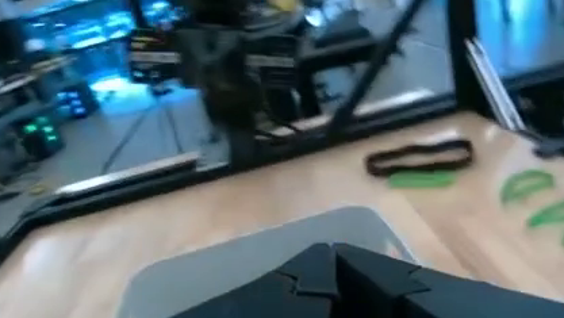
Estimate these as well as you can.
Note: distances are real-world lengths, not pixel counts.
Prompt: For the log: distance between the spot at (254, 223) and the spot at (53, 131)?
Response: 3.744 meters

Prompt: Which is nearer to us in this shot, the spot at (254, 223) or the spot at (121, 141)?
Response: the spot at (254, 223)

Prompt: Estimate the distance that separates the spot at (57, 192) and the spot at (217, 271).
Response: 0.510 meters

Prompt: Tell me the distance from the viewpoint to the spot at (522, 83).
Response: 0.675 meters

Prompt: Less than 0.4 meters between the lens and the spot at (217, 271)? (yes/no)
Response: yes

